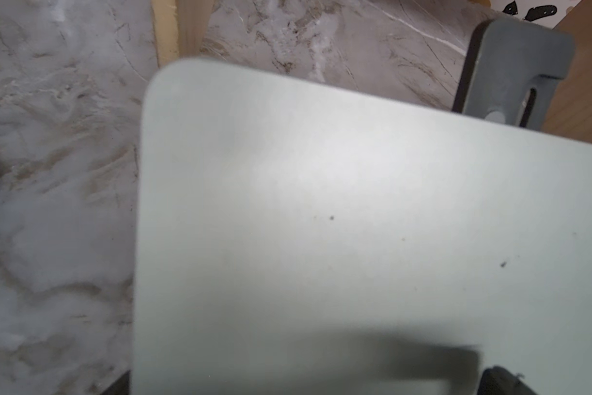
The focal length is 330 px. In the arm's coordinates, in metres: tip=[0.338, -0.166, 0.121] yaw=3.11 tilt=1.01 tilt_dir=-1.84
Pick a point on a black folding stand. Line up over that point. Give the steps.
Black folding stand: pixel (511, 64)
Spot straight below the gripper: (321, 387)
Gap right in the picture: about 0.033 m
Gap up in the picture: about 0.073 m
Picture right, in the arm's axes = (cos(yaw), sin(yaw)) = (cos(3.11), sin(3.11)) = (-1.000, 0.032)
Picture up, in the arm's axes = (-sin(yaw), cos(yaw)) = (-0.032, -1.000)
Move = gap right * picture right + gap up * picture up = 0.033 * (-1.000, 0.032) + 0.073 * (-0.032, -1.000) = (-0.035, -0.072) m
New position = tip + move = (0.338, -0.166) + (-0.035, -0.072) = (0.303, -0.238) m
Length of the move = sqrt((-0.035)^2 + (-0.072)^2) = 0.080 m
Lined up to begin with (within 0.02 m)? 0.080 >= 0.02, so no
